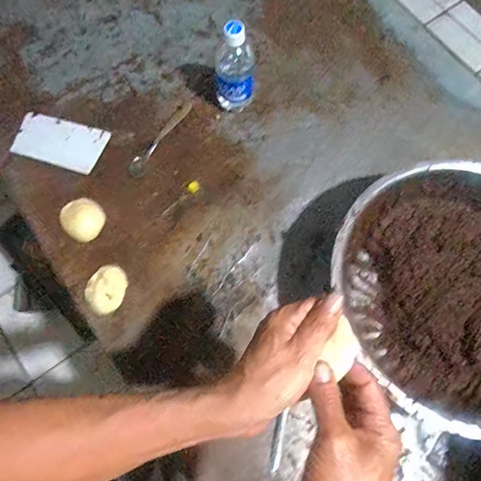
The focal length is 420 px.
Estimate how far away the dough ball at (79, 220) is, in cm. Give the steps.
Opposite edges: (59, 220), (106, 220)
Physical size ≈ 7.6 cm
Size in the image = 106 - 59 = 47 px
Distance = focal length * physical size / size in the image = 420 * 7.6 / 47 = 67.9 cm
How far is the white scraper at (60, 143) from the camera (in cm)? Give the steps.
Opposite edges: (19, 128), (102, 153)
Physical size ≈ 15.0 cm
Size in the image = sqrt((102 - 19)^2 + (153 - 128)^2) = 87 px
Distance = focal length * physical size / size in the image = 420 * 15.0 / 87 = 72.4 cm
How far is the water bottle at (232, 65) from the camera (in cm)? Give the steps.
Opposite edges: (234, 19), (234, 110)
Physical size ≈ 14.9 cm
Size in the image = 110 - 19 = 91 px
Distance = focal length * physical size / size in the image = 420 * 14.9 / 91 = 68.8 cm
